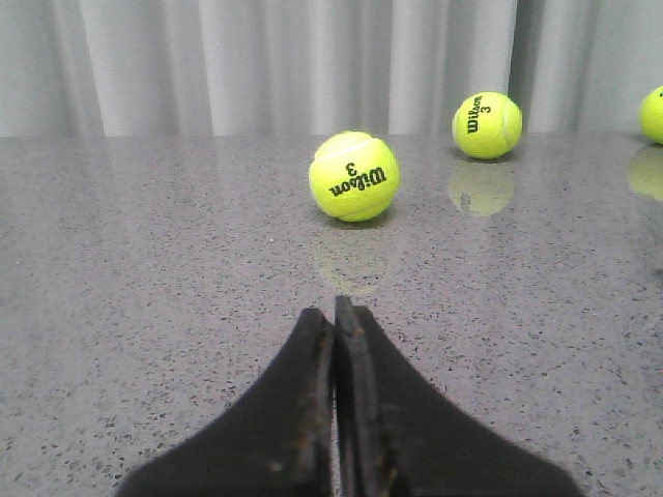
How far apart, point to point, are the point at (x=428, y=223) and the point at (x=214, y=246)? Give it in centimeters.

15.7 centimeters

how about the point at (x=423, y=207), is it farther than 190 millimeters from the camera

yes

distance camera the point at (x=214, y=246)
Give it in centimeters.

35.3 centimeters

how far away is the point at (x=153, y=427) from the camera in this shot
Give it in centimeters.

20.2 centimeters

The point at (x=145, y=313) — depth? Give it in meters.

0.278 meters

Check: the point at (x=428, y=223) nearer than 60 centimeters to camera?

yes

